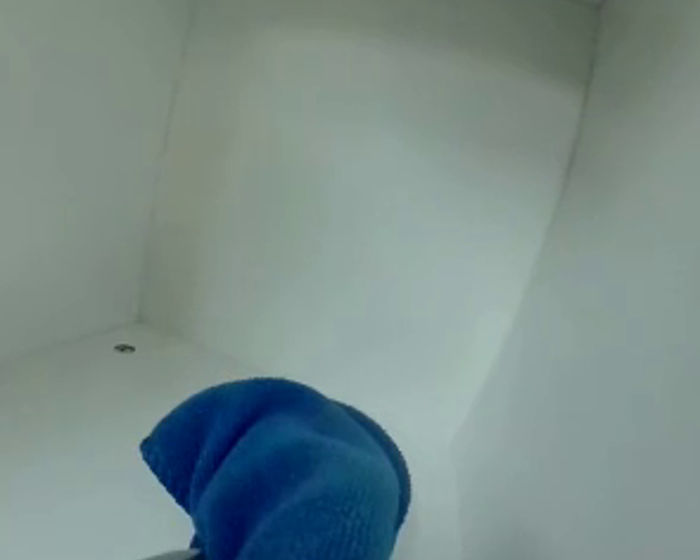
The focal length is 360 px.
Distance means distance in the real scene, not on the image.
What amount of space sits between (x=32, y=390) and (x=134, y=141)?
18.0 centimetres

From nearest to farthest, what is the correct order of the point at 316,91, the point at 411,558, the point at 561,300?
1. the point at 411,558
2. the point at 561,300
3. the point at 316,91

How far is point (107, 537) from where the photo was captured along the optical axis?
8.0cm

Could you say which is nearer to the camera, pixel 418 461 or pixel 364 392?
pixel 418 461

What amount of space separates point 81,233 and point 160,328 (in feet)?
0.336

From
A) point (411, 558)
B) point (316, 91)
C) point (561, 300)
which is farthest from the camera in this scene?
point (316, 91)

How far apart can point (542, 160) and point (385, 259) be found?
11.2 cm

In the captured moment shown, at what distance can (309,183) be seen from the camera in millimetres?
243

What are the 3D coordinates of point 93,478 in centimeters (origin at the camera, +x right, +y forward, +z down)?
(-9.8, 10.1, 7.4)

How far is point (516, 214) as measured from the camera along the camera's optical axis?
22.4cm

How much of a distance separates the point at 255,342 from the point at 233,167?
12.7cm

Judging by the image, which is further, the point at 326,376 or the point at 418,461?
the point at 326,376

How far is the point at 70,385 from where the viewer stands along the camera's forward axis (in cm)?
15.0

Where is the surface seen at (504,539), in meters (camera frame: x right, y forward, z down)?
(0.068, 0.120, 0.096)

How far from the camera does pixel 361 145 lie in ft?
0.776

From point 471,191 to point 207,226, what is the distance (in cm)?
17.6

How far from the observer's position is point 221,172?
25.1cm

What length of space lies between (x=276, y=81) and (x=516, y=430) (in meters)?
0.251

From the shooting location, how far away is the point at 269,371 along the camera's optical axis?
25.4cm

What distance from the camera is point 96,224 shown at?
20.7cm

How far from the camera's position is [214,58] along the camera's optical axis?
0.244 meters

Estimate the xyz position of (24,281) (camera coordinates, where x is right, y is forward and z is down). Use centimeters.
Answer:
(-18.3, 15.7, -1.1)

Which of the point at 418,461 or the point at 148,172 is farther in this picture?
the point at 148,172
